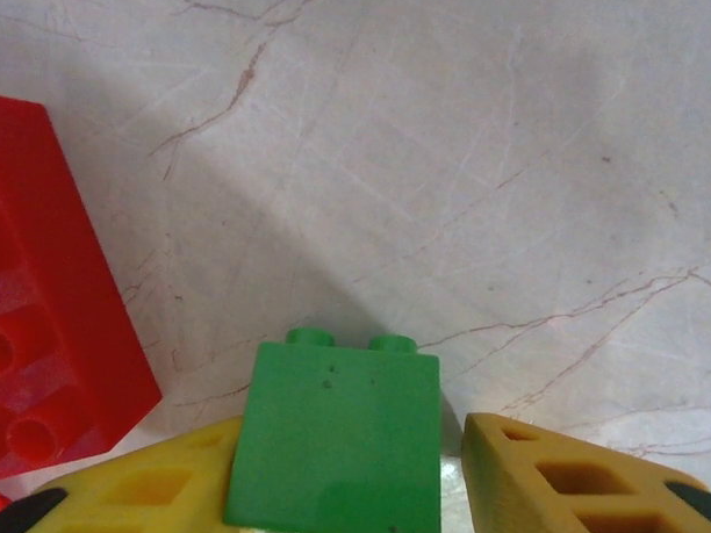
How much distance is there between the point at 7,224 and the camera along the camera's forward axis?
0.071 metres

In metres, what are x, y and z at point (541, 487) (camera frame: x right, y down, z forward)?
(0.026, 0.030, 0.062)

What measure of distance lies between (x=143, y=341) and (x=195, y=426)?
0.071 feet

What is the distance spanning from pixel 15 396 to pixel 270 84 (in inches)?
2.73

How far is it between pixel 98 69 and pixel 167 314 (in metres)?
0.048

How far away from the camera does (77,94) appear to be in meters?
0.085

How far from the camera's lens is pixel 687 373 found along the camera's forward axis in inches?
3.45

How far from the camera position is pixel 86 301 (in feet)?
0.272

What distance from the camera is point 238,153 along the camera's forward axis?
0.085m

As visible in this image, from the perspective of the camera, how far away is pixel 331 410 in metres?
0.074

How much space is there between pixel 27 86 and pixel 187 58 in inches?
1.26

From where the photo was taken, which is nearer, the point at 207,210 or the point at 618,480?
the point at 618,480

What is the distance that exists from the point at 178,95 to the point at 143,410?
0.061m

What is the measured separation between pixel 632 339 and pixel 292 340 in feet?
0.214

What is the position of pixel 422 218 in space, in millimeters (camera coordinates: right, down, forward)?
(12, -9, 85)

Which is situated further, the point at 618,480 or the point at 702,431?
the point at 702,431

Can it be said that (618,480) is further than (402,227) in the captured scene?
No

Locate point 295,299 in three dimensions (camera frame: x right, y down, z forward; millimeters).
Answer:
(-12, 6, 90)

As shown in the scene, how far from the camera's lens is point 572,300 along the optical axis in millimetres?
86

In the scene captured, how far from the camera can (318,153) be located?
84 millimetres

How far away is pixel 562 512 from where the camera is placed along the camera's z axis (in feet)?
0.184
